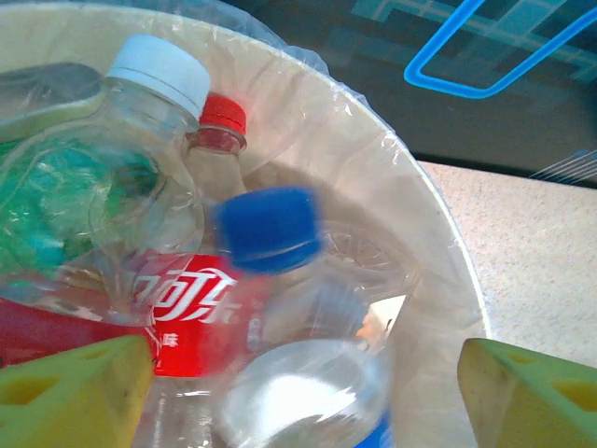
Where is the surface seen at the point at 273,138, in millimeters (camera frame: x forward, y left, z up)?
(196, 13, 46)

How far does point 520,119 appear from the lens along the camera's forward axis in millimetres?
482

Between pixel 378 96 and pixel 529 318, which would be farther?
pixel 529 318

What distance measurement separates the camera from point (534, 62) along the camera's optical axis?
14.97 inches

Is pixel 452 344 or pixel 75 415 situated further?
pixel 452 344

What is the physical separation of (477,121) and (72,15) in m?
0.480

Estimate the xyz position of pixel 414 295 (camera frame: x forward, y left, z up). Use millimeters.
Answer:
(187, -60, -37)

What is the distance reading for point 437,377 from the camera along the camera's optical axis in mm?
175

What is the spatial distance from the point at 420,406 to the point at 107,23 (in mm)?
221

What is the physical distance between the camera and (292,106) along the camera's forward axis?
0.572ft

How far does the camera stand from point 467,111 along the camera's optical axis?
0.462 meters

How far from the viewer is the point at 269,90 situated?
170mm

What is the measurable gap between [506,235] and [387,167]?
51.2 centimetres

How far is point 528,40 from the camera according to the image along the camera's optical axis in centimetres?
35.2

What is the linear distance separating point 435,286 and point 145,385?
5.43 inches

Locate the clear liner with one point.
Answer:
(280, 42)

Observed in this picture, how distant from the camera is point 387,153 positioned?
6.74 inches

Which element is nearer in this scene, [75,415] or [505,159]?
[75,415]
